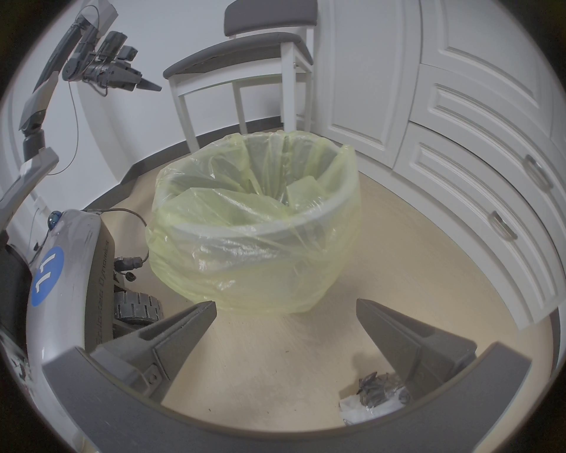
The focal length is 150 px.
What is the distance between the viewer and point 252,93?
0.860m

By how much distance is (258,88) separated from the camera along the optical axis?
850mm

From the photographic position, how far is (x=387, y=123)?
0.386m

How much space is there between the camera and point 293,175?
0.254m

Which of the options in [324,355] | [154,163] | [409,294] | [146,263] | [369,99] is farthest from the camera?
[154,163]

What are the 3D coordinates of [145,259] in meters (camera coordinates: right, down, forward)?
(-0.404, 0.095, 0.349)

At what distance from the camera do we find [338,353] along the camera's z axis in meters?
0.212

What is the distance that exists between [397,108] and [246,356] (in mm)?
737

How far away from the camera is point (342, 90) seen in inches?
17.85

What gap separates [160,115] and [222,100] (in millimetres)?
419

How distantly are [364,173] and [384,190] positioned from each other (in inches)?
4.80

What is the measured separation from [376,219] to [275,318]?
386 millimetres

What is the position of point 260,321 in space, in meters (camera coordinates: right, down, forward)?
(-0.043, 0.178, 0.261)

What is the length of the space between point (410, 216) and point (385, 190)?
143 millimetres

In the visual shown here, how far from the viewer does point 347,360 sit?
202 mm

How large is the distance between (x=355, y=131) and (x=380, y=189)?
0.250m

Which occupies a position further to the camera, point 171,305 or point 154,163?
point 154,163

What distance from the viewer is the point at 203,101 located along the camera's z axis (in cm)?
74.3

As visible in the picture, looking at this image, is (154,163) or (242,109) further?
(154,163)

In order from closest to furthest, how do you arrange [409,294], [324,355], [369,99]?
[324,355] → [409,294] → [369,99]

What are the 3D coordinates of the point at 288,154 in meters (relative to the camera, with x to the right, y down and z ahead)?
(0.009, -0.122, 0.242)

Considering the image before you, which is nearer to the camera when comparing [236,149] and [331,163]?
[331,163]

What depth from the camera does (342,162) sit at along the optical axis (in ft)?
0.506
